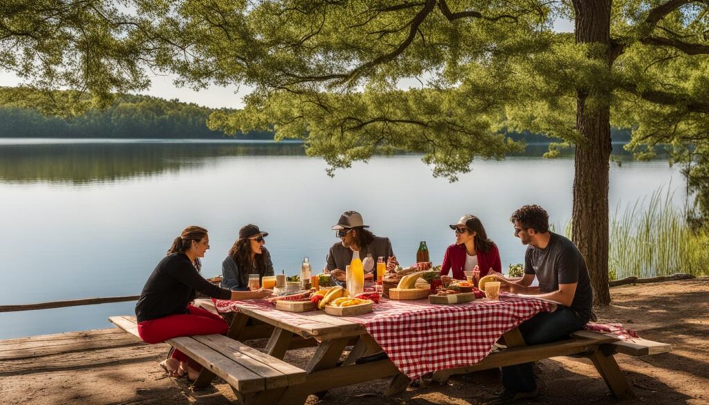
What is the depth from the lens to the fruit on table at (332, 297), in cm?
427.3
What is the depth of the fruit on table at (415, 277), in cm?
450.8
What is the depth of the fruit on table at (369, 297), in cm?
438.3
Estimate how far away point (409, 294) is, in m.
4.465
